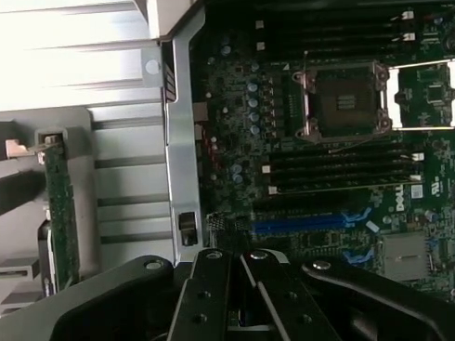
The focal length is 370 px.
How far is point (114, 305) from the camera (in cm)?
8.8
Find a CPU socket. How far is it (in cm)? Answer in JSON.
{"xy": [344, 95], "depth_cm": 35.7}
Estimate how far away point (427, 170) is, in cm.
36.3
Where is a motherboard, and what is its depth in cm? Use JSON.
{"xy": [342, 123], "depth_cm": 35.7}
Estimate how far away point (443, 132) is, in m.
0.362
